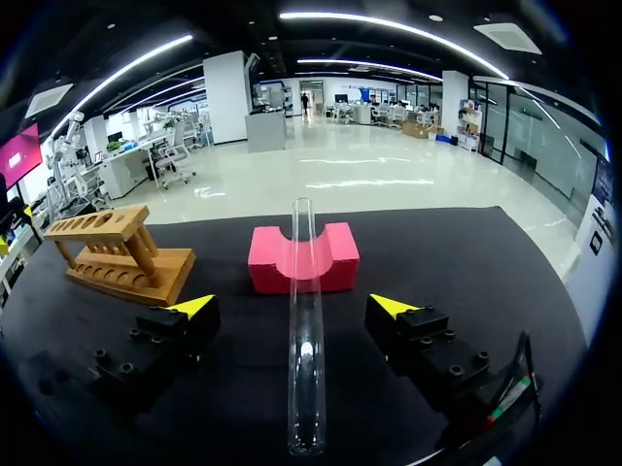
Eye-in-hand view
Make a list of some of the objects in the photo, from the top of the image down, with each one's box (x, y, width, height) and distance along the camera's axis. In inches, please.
- white office chair: [333, 103, 19, 20]; 212.1 in
- white office chair: [372, 104, 16, 23]; 207.7 in
- white desk: [352, 105, 19, 20]; 211.2 in
- white office chair: [388, 107, 19, 22]; 198.5 in
- cardboard box: [402, 121, 26, 18]; 184.8 in
- white office chair: [185, 121, 18, 29]; 171.4 in
- white office chair: [155, 122, 41, 67]; 101.6 in
- pink foam block: [248, 222, 112, 72]; 5.5 in

